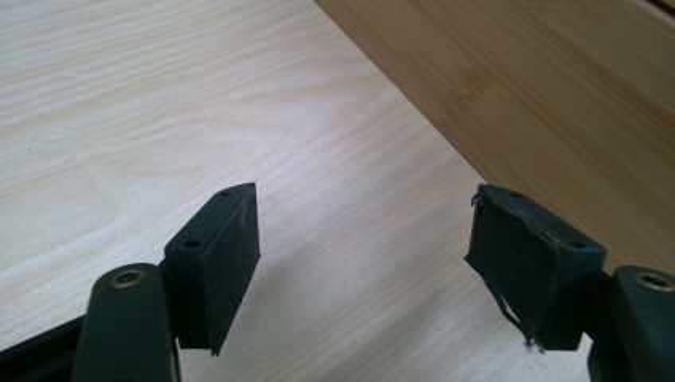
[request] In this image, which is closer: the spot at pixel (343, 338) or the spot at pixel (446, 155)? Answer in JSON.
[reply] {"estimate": "spot at pixel (343, 338)"}
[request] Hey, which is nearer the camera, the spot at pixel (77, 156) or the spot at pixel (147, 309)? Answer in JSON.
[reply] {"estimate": "spot at pixel (147, 309)"}
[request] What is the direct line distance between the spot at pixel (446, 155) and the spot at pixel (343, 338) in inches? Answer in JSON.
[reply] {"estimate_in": 3.2}
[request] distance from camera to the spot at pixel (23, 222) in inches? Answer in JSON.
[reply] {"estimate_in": 4.5}
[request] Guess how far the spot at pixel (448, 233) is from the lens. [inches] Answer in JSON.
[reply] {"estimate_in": 4.9}
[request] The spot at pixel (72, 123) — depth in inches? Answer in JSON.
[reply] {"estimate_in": 5.3}
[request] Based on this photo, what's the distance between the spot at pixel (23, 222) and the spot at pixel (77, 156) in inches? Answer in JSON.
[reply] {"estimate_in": 1.1}
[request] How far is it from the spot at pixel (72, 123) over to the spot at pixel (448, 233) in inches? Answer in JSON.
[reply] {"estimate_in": 5.9}
